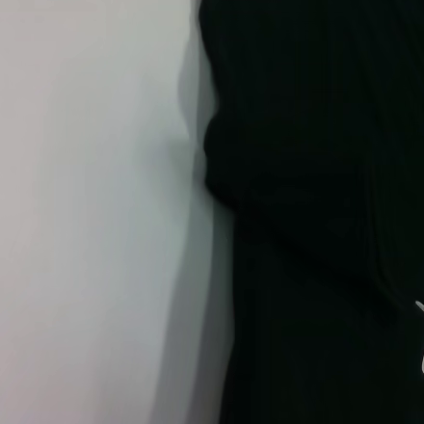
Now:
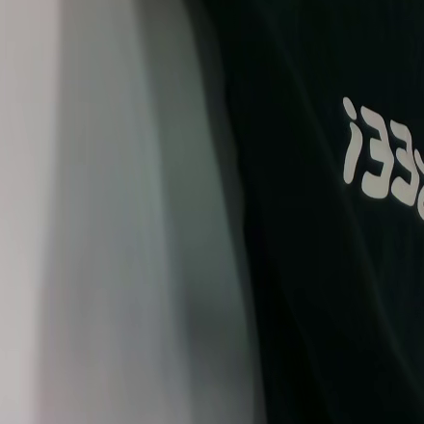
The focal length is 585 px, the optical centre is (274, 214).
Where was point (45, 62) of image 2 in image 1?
out of view
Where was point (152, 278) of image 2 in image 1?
out of view
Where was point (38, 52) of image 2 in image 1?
out of view
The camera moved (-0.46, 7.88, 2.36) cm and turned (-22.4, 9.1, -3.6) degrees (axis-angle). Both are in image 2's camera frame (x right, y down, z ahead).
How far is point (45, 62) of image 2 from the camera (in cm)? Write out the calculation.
In image 1: out of view, so can't triangulate
Depth ≈ 17.2 cm
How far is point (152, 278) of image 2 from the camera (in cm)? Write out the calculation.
In image 1: out of view, so can't triangulate
Depth ≈ 19.5 cm
